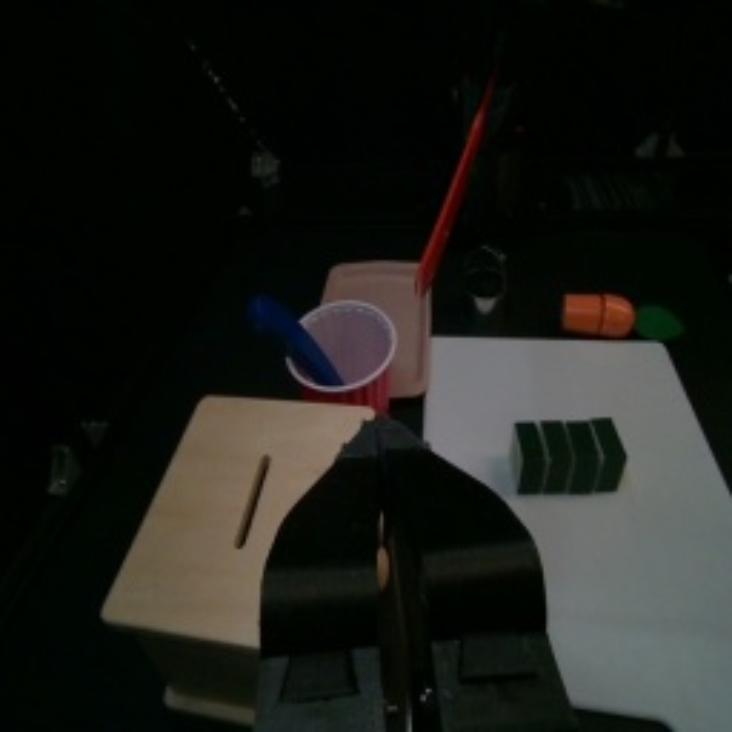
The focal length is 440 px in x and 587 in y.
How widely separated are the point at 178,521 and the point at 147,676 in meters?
0.13

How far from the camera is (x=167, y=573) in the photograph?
0.27 m

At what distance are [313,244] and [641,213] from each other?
534 millimetres

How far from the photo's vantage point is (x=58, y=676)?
0.35 meters

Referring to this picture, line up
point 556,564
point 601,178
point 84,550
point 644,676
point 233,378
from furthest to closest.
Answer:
1. point 601,178
2. point 233,378
3. point 84,550
4. point 556,564
5. point 644,676

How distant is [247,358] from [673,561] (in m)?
0.48

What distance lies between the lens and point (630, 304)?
57.0 centimetres

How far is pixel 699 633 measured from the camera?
322mm

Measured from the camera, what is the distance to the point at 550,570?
0.36m

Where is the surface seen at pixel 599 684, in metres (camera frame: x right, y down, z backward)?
(0.163, 0.168, -0.308)

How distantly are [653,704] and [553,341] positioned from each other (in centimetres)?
30.8

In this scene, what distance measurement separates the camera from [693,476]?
0.40m

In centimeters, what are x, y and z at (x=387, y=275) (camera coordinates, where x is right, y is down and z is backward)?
(2.8, -10.2, -65.3)

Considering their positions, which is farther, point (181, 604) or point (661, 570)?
point (661, 570)

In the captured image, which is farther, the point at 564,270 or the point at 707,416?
the point at 564,270

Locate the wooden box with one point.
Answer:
[247,516]

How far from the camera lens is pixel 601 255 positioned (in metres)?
0.64

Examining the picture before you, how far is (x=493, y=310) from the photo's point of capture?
581 mm
